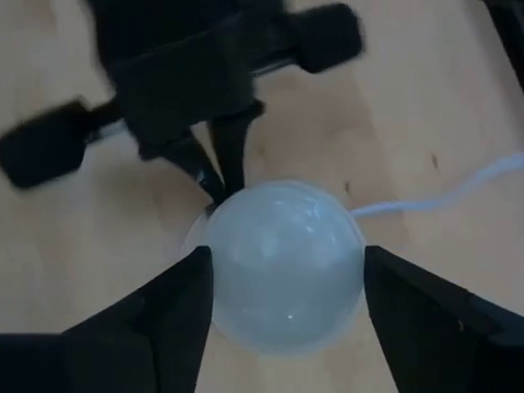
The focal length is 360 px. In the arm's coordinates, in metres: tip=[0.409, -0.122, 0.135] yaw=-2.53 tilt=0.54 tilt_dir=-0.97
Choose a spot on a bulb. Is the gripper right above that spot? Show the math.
Bulb: pixel (283, 274)
Spot straight below the gripper: (287, 258)
Offset right in the picture ≈ -0.001 m
Offset up in the picture ≈ -0.005 m
Picture right, in the arm's axes = (cos(yaw), sin(yaw)) = (cos(-2.53), sin(-2.53)) = (-0.819, -0.574)
Picture up, in the arm's axes = (-sin(yaw), cos(yaw)) = (0.574, -0.819)
Move = offset right × picture right + offset up × picture up = -0.001 × (-0.819, -0.574) + (-0.005) × (0.574, -0.819) = (-0.002, 0.005) m
Goal = tip + move = (0.409, -0.122) + (-0.002, 0.005) = (0.407, -0.117) m
Length of the move = √((-0.002)² + 0.005²) = 0.005 m
Lined up (within 0.02 m)? 0.005 < 0.02, so yes
